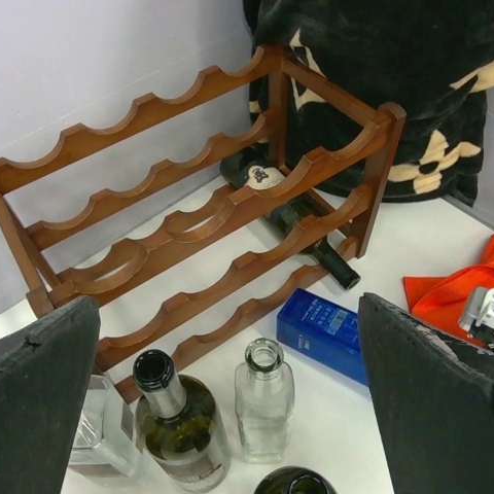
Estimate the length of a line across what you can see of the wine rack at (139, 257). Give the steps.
Physical span ≈ 42.8 cm
Edge pixels: (22, 274), (397, 105)
Span in the image = √((397 − 22)² + (274 − 105)²) = 411 px
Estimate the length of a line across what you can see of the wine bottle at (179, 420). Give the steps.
Physical span ≈ 7.0 cm
Edge pixels: (139, 431), (218, 410)
Span in the image = √((218 − 139)² + (431 − 410)²) = 82 px
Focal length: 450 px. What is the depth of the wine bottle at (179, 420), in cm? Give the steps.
Depth = focal length × physical span ÷ span in the image = 450 × 7.0 ÷ 82 = 38.4 cm
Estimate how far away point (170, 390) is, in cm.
31.8
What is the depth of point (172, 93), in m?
0.667
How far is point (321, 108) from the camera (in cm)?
61.2
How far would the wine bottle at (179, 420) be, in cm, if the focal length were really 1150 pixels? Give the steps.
Depth = focal length × physical span ÷ span in the image = 1150 × 7.0 ÷ 82 = 98.2 cm
